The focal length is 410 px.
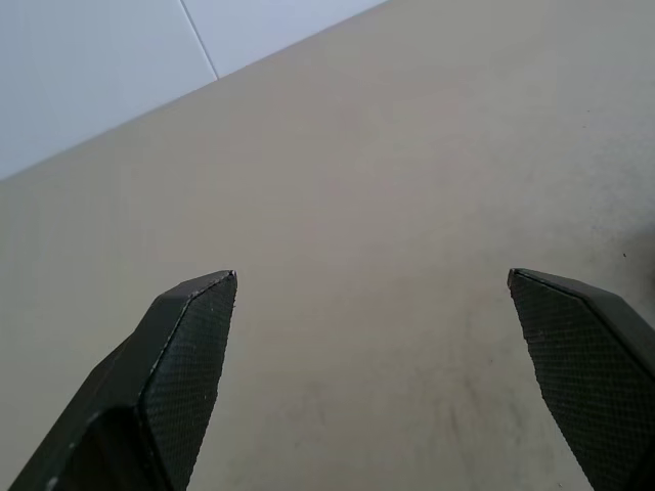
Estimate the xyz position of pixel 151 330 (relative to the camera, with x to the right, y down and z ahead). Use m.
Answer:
(-0.030, 0.014, 0.067)

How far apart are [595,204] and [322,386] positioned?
0.169 meters

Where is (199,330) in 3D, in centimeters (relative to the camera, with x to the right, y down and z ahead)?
(-2.5, 1.6, 7.8)

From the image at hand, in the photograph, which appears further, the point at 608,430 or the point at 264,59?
the point at 264,59

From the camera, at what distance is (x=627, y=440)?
2.49 inches

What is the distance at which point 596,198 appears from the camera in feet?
0.700

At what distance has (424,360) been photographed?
0.561 ft

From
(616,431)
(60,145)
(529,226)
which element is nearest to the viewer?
(616,431)

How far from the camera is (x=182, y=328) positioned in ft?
0.228

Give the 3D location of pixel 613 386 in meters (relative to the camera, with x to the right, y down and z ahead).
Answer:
(0.047, 0.023, 0.066)

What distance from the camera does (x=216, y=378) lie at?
0.294 ft

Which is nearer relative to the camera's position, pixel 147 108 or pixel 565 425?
pixel 565 425

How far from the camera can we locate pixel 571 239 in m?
0.199

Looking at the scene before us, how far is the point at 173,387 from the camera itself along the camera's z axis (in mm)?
66

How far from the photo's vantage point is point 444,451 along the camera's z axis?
0.144 m

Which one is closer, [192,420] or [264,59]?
[192,420]

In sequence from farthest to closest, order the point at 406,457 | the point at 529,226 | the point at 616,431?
the point at 529,226, the point at 406,457, the point at 616,431

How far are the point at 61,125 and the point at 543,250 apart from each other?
23.79 inches

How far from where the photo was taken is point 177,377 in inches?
2.65

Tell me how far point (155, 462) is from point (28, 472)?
16mm

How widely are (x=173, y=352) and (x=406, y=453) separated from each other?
0.373ft
